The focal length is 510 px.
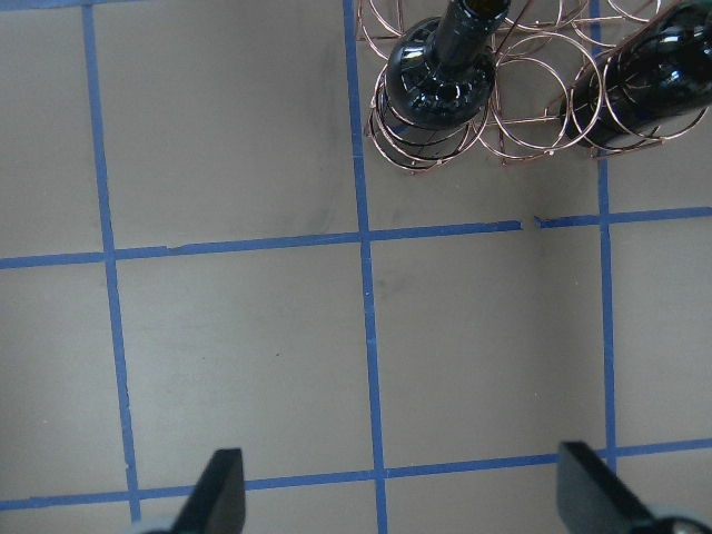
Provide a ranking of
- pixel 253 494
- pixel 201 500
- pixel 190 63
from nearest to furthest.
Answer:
pixel 201 500 < pixel 190 63 < pixel 253 494

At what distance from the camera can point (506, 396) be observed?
521mm

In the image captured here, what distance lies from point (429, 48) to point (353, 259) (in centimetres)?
24.0

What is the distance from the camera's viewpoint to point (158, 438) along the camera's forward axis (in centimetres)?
51.0

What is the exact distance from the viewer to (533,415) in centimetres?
52.3

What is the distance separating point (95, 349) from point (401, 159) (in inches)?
13.70

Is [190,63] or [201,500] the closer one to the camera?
[201,500]

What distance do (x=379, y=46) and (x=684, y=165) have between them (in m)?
0.325

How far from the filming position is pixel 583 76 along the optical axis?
17.02 inches

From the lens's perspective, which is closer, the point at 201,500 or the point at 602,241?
the point at 201,500

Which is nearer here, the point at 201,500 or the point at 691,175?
the point at 201,500

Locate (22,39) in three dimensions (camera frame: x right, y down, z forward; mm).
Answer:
(-318, -210, 476)

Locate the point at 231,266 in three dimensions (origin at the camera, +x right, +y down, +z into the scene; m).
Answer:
(-0.127, 0.003, 0.500)

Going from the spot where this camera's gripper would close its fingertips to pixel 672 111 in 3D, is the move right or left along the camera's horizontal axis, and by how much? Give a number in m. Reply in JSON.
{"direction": "right", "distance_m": 0.208}

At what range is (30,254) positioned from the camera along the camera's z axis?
0.491 m

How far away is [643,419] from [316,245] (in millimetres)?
381

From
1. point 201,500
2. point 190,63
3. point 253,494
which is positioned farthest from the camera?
point 253,494

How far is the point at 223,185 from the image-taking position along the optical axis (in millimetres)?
494

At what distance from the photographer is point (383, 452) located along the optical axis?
20.46 inches

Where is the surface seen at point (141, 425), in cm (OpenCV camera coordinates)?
(-21.9, 16.0, 50.8)

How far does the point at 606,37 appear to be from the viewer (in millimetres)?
499

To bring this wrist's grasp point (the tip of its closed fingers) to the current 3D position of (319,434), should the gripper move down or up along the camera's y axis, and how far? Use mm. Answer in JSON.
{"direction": "down", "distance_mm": 111}

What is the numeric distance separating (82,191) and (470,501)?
491 mm

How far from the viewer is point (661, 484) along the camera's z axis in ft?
1.752

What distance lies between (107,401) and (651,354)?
54.8cm

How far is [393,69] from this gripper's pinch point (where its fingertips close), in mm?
257

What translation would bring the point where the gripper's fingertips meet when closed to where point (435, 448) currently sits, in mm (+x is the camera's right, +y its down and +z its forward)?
(63, 128, 362)
